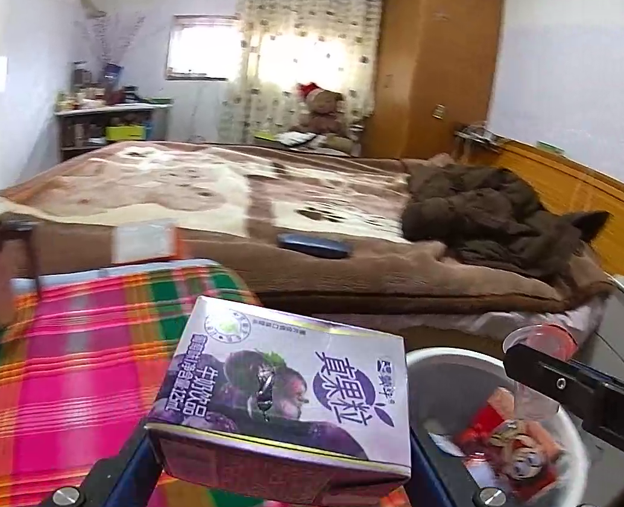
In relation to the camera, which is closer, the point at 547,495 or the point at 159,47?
the point at 547,495

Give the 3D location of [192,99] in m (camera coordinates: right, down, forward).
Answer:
(-0.824, -1.154, 2.458)

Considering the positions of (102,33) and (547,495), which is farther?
(102,33)

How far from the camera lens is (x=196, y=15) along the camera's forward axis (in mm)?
2207

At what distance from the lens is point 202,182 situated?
1123 mm

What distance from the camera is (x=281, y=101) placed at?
252.3 cm

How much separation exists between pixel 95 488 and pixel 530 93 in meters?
2.190

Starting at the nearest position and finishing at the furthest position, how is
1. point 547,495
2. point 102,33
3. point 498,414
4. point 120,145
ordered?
point 547,495
point 498,414
point 120,145
point 102,33

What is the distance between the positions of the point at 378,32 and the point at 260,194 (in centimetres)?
199.6

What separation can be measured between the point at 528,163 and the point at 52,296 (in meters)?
1.873

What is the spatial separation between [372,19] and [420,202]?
206.0 centimetres

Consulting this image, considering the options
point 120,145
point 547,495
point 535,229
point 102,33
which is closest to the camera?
point 547,495

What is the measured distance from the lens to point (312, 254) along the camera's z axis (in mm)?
762

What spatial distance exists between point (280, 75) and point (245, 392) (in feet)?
8.863

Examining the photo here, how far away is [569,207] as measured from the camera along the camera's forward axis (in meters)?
1.260

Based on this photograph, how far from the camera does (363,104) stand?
2530 millimetres

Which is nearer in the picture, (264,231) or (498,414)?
(498,414)

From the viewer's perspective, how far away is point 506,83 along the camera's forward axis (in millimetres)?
1817

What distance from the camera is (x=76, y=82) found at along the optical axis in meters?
2.041

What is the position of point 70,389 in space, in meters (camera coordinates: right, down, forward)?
(-0.203, 0.107, 0.248)

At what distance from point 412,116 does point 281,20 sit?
119.8cm

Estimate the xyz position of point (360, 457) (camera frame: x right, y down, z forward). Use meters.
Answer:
(0.013, 0.050, 0.082)

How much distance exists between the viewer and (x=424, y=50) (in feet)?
5.950
